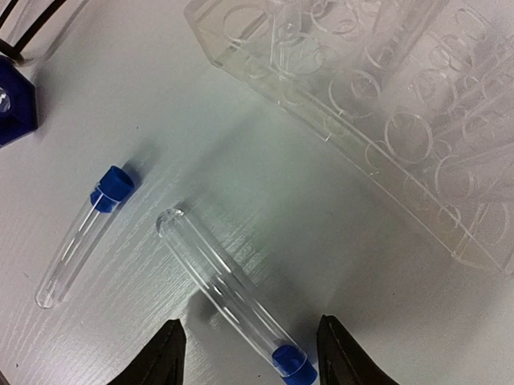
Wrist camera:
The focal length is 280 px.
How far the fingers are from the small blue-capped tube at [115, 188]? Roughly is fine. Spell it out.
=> Eight centimetres
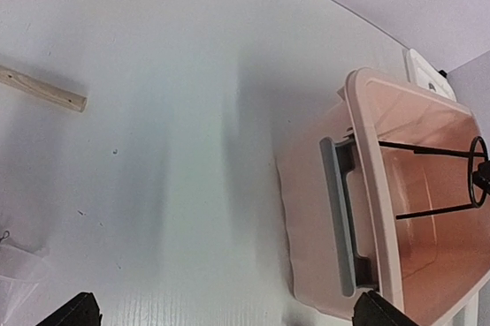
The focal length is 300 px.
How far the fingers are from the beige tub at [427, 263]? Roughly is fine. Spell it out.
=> Forty centimetres
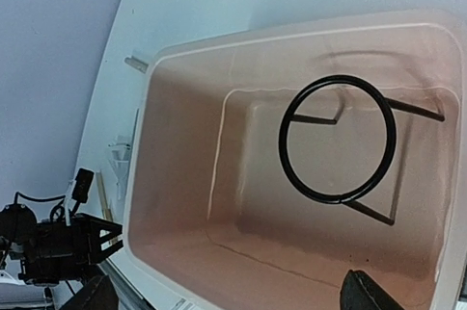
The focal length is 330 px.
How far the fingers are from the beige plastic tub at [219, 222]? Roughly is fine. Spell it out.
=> Thirty centimetres
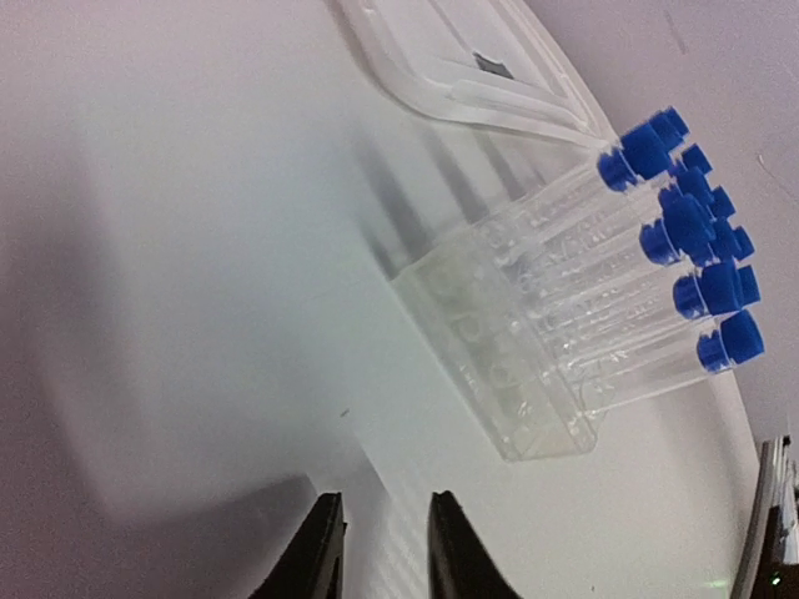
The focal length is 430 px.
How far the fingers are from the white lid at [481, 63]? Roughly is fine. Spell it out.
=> Twenty-four centimetres
